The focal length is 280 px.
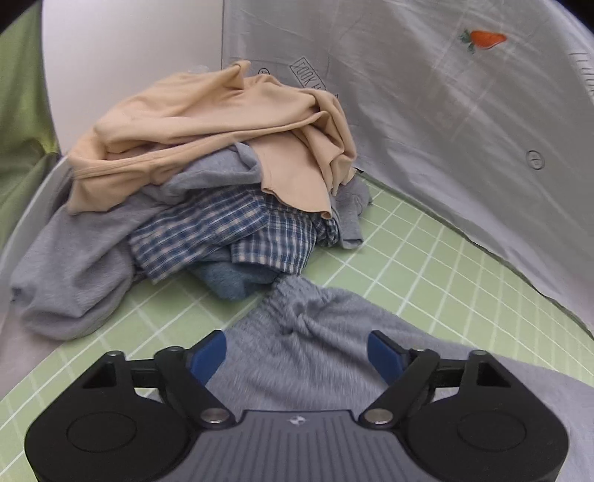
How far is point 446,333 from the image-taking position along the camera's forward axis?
249mm

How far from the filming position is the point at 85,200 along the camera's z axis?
20.1 cm

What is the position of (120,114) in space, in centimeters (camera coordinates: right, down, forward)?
(-18.1, -16.0, 20.8)

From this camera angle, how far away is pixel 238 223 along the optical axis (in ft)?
0.707

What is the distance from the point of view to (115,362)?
0.261ft

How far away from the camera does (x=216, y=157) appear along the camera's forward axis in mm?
225

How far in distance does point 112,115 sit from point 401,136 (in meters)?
0.404

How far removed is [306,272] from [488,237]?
29.3cm

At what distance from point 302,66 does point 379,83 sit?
0.161 metres

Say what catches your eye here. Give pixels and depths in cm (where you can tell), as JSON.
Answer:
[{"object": "orange carrot", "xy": [483, 39]}, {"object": "grey printed sheet", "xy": [427, 122], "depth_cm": 34.4}, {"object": "grey garment", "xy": [308, 356], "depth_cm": 20.4}, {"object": "green gridded mat", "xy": [427, 267], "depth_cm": 31.2}]

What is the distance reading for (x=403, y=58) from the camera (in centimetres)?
29.8

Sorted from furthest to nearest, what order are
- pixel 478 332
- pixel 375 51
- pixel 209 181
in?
pixel 375 51
pixel 478 332
pixel 209 181

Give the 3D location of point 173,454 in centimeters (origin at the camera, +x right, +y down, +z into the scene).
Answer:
(-2.6, 3.9, 4.4)

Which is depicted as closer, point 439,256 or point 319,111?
point 319,111

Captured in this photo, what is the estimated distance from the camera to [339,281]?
0.925 feet

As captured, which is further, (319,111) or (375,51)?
(375,51)

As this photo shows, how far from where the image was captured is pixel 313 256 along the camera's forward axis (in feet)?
0.992

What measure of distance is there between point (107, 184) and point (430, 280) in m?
0.345
